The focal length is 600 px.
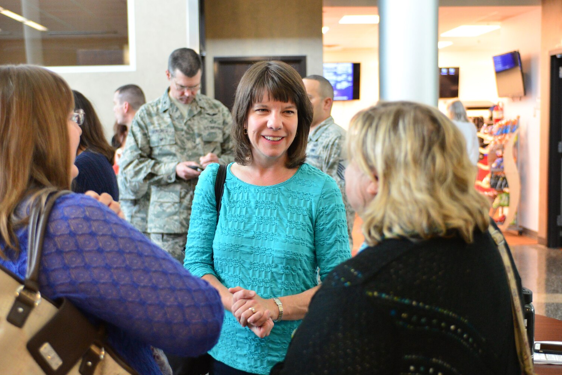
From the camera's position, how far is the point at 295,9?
720 centimetres

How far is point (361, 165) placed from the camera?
3.62 feet

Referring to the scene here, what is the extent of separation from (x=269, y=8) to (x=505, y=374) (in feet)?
21.6

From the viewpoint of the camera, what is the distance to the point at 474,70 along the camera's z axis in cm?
1353

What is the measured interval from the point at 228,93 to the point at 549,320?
5367 millimetres

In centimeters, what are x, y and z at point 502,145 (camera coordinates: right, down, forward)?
(331, -63, 894)

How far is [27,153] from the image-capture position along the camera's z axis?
1.04 meters

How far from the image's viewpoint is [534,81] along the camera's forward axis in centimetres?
832

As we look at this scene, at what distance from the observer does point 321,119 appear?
3787 millimetres

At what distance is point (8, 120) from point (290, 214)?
79cm

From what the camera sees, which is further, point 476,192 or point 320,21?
point 320,21

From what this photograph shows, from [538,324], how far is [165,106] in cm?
224

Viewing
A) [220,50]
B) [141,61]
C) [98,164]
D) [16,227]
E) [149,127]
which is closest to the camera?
[16,227]

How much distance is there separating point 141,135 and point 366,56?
1077cm

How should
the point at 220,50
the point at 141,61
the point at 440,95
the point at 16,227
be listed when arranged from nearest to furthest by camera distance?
the point at 16,227, the point at 141,61, the point at 220,50, the point at 440,95

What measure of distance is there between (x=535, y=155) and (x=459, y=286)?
7.98 meters

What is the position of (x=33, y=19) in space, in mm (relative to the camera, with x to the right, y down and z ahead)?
(-2405, -1633, 5747)

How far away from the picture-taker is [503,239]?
122 cm

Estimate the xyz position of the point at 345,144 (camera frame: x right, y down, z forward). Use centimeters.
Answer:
(13, -8, 117)

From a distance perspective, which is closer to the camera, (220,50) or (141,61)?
(141,61)

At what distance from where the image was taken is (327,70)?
1238cm

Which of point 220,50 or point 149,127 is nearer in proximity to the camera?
point 149,127

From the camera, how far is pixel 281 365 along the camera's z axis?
117 centimetres
